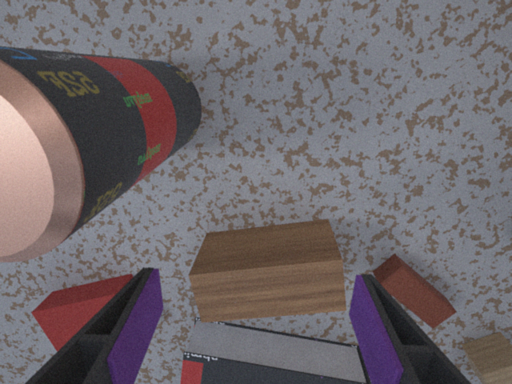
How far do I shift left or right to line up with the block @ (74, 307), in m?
I need to move sideways to line up with the block @ (74, 307), and the move is 0.132 meters left.

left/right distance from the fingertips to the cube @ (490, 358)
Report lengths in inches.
The lateral shift required before the jaws line up with the cube @ (490, 358) is 6.5 inches right.

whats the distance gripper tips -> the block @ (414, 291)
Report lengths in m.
Right now, the block @ (414, 291) is 0.153 meters from the gripper tips.

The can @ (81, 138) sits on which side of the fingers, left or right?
With the gripper as reference, the can @ (81, 138) sits to the left.

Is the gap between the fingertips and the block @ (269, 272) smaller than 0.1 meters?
Yes

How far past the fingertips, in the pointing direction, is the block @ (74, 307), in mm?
Counting only the direction the gripper points, the block @ (74, 307) is ahead of the jaw tips by 90 millimeters.

